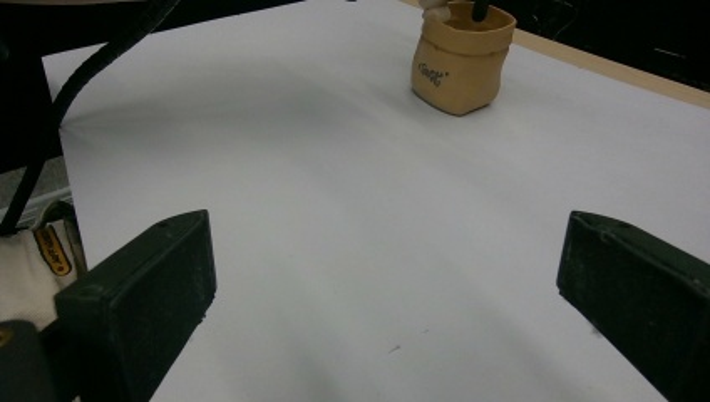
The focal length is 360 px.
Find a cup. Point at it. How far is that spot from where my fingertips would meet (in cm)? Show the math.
Where the fingertips would meet: pixel (382, 228), depth ≈ 11.2 cm
Cup: pixel (461, 56), depth ≈ 29.7 cm
Ahead = object depth - fingertip depth = 29.7 - 11.2 = 18.5 cm
Right of the fingertips ≈ 7.9 cm
Down from the fingertips ≈ -12.8 cm
Straight-line distance = √(ahead² + right² + down²) = √(18.5² + 7.9² + (-12.8)²) = 23.8 cm
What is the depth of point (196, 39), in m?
0.478
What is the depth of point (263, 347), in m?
0.183
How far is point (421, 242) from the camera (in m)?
0.230
